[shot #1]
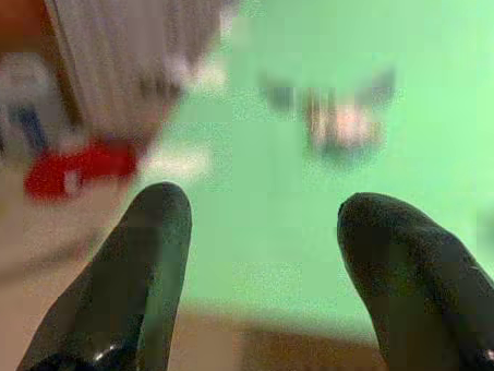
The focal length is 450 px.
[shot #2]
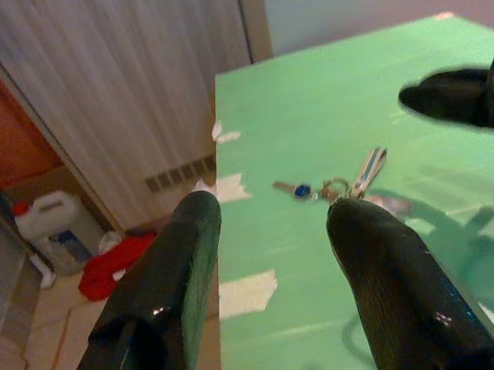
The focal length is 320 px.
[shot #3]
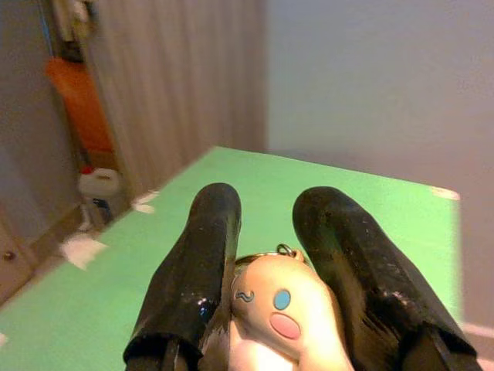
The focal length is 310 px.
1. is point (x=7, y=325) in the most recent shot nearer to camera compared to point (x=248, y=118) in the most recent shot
yes
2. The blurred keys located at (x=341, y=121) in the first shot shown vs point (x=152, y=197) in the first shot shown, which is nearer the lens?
point (x=152, y=197) in the first shot shown
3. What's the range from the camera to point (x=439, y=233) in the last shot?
about 40.3 centimetres
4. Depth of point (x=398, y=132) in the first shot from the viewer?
about 34.2 centimetres
